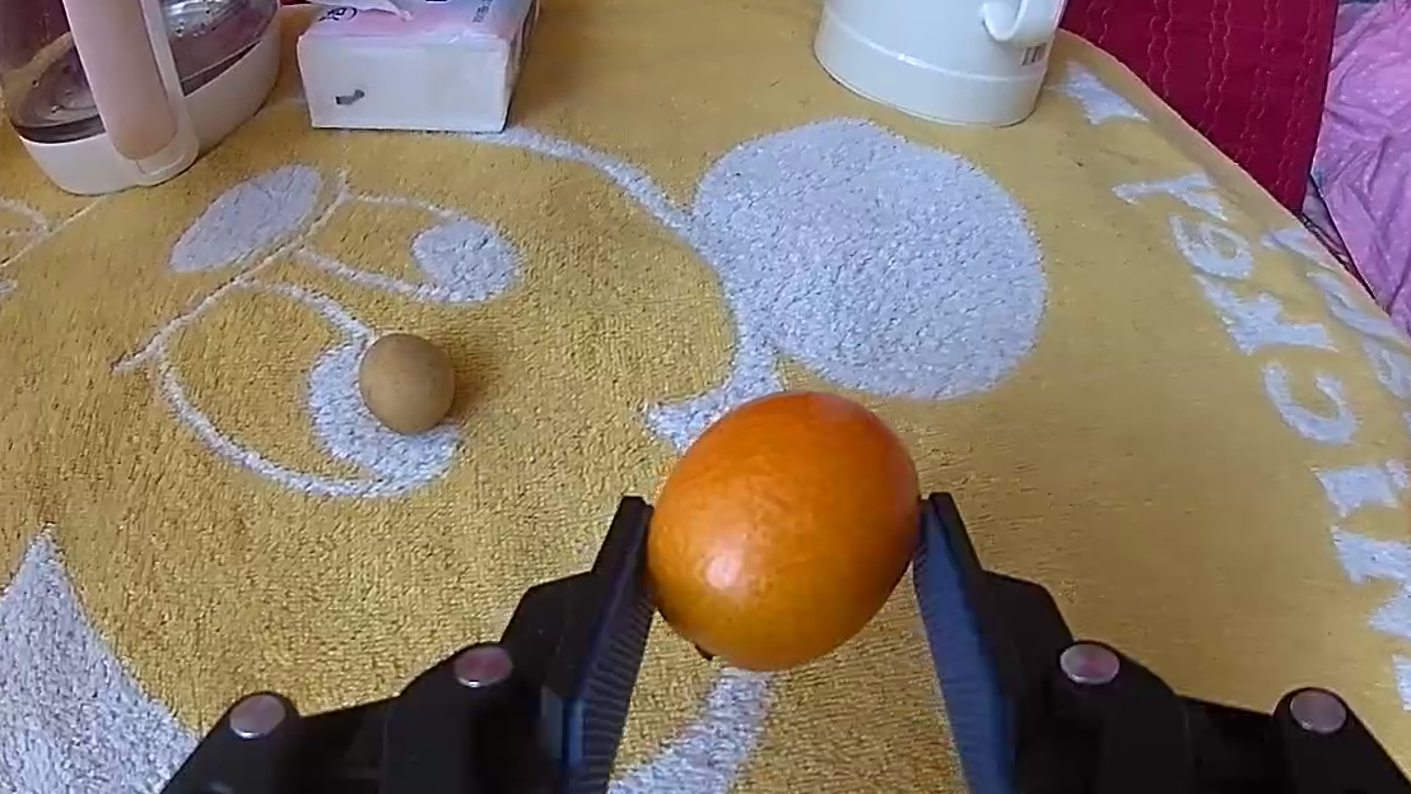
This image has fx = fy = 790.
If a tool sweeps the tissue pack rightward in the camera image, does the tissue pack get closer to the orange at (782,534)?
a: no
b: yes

b: yes

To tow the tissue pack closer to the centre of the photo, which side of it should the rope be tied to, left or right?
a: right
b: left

a: right

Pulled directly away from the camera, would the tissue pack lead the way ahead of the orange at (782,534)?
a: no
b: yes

b: yes

